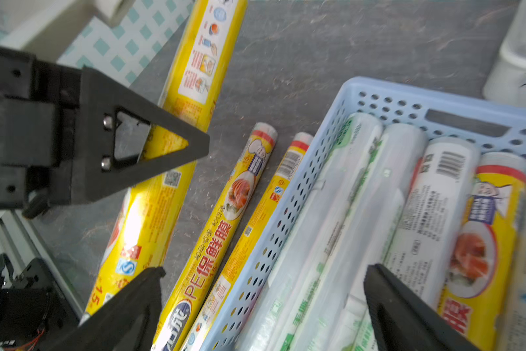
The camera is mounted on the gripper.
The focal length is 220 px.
- gap fingertips the basket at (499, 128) (m): 0.276
